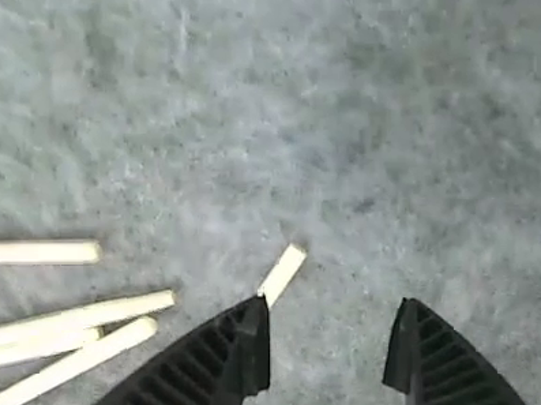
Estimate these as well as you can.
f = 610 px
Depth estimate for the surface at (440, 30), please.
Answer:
Approx. 6.1 in
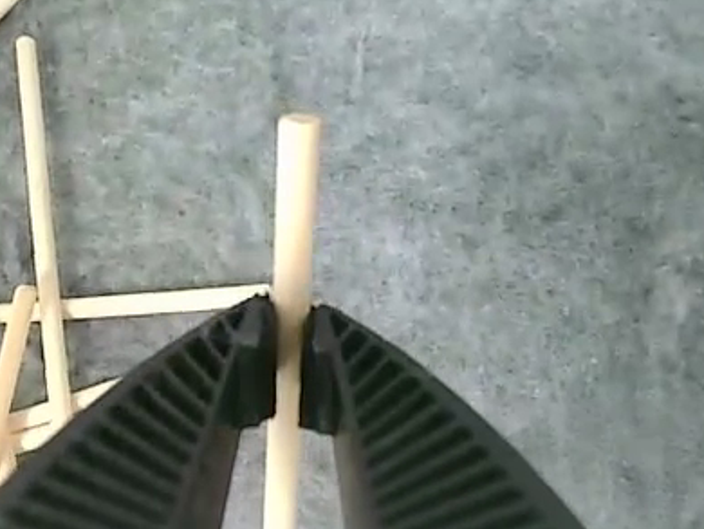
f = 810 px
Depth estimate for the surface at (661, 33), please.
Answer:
Approx. 7.9 in
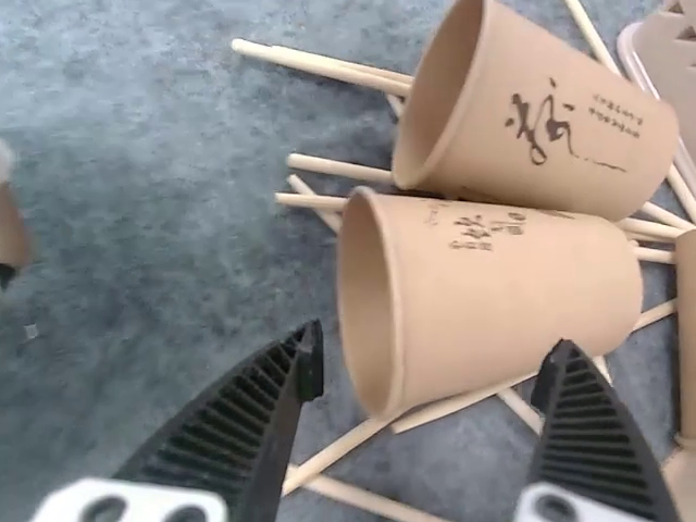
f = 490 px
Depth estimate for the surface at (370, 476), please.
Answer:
Approx. 7.2 in
